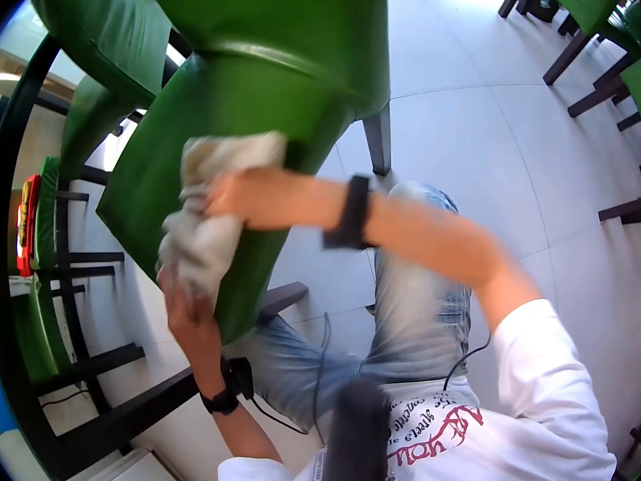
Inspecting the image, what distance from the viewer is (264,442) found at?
0.308 m

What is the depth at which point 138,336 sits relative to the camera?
95.8cm

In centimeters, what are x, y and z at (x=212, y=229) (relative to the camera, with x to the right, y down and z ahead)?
(-12.0, -1.3, 27.3)

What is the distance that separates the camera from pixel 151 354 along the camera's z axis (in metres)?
0.952

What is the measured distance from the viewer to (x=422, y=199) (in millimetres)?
397

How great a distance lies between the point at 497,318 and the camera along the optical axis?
212 millimetres

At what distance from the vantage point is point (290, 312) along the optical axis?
0.763 metres

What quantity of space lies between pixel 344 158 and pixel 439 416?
2.266ft

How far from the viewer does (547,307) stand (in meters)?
0.177

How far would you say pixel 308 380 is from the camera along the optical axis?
44.7 centimetres

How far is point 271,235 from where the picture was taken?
0.342 m

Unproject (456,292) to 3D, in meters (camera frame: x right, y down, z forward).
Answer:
(0.217, 0.083, 0.372)

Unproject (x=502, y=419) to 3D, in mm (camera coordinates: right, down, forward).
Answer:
(161, 161, 148)
